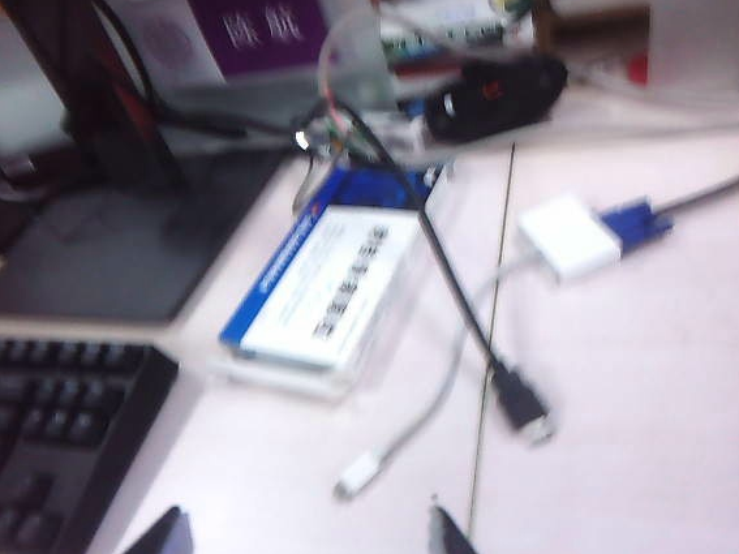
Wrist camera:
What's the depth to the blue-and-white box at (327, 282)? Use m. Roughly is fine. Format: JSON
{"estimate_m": 0.39}

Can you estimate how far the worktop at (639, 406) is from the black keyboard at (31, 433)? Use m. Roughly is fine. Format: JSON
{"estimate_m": 0.35}

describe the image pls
A blurry view of a cluttered desk with a black keyboard at the left, a blue and white box in the middle, loose black and white cables, and a purple name sign at the back.

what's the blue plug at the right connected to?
It's plugged into the white adapter.

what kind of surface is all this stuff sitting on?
It's a pale, light-coloured desk with a dark seam running across it.

